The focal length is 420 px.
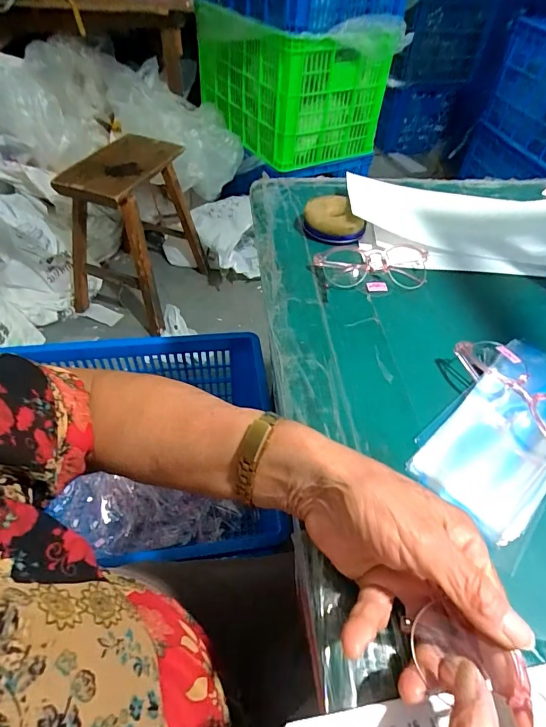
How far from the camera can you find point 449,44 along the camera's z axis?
2152mm

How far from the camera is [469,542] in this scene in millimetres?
217

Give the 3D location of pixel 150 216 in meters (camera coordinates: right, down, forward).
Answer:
(-0.481, -0.579, 1.642)

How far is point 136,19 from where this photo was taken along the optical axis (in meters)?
1.391

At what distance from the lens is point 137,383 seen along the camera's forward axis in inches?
12.60

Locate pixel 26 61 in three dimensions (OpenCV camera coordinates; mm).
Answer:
(-775, -951, 1313)

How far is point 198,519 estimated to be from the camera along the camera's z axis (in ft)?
3.201

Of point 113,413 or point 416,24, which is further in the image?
point 416,24

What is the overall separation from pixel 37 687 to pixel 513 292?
19.36 inches

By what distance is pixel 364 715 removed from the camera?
203 mm

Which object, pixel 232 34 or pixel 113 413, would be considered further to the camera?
pixel 232 34

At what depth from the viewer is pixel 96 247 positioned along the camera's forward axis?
4.935 feet

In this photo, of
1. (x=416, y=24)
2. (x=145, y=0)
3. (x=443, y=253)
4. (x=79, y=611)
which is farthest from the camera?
(x=416, y=24)

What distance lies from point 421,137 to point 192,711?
288.4 centimetres

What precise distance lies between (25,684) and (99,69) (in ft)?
5.495

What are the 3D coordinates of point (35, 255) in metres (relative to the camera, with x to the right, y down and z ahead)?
(-0.704, -0.321, 1.240)

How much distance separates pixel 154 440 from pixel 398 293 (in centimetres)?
28.7

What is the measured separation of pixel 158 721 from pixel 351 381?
0.849 feet

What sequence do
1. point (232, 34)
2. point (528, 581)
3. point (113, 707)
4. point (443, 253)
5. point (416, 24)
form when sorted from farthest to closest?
point (416, 24) > point (232, 34) > point (443, 253) > point (528, 581) > point (113, 707)

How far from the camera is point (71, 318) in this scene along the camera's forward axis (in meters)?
1.408

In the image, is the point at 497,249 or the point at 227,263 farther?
the point at 227,263

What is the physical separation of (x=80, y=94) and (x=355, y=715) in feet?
5.830

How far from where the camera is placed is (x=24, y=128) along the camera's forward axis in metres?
1.306
